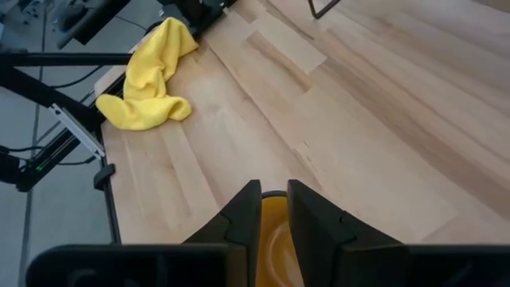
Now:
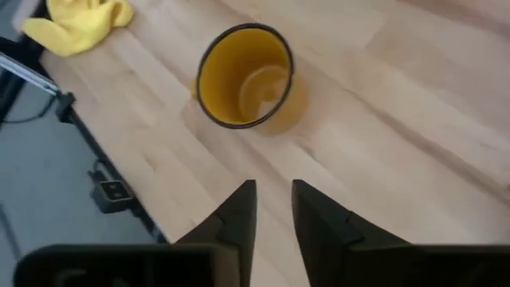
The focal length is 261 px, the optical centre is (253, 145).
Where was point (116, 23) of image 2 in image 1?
[173, 116]
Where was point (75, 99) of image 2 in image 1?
[115, 171]
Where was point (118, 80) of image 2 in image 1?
[157, 169]
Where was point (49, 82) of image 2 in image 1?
[100, 148]
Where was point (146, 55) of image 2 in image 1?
[189, 155]
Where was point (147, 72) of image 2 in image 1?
[186, 172]
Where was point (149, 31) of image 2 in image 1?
[199, 132]
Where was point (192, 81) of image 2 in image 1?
[225, 200]
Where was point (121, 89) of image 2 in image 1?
[157, 180]
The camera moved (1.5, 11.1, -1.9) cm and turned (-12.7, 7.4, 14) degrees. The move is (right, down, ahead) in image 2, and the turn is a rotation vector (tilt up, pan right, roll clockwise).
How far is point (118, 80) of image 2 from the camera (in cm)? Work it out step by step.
Same point in image 1: (157, 169)
Lens distortion: small
With the camera's turn undone = (157, 169) rotated by (12.7, -7.4, -14) degrees = (120, 139)
Shift in y = 139 - 80 = 59 px
Pixels from centre = 139 - 145 = -6 px
Depth = (focal length · move down - pixels from centre · move ahead) / shift = (261 · 11.1 - (-6) · (-1.9)) / 59 = (2897.1 - 11.4) / 59 = 2885.7 / 59 = 48.9 cm
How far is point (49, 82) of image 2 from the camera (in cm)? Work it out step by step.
Same point in image 1: (100, 148)
Lens distortion: small
With the camera's turn undone = (100, 148) rotated by (12.7, -7.4, -14) degrees = (48, 133)
Shift in y = 133 - 82 = 51 px
Pixels from centre = 133 - 145 = -12 px
Depth = (focal length · move down - pixels from centre · move ahead) / shift = (261 · 11.1 - (-12) · (-1.9)) / 51 = (2897.1 - 22.8) / 51 = 2874.3 / 51 = 56.4 cm
